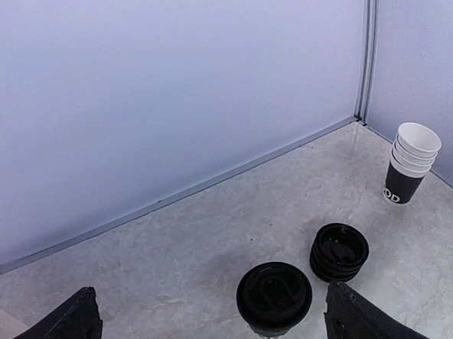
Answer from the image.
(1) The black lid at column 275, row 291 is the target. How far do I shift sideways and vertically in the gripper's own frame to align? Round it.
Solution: 7 centimeters right, then 16 centimeters down.
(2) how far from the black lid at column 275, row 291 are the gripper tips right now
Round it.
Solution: About 22 centimeters.
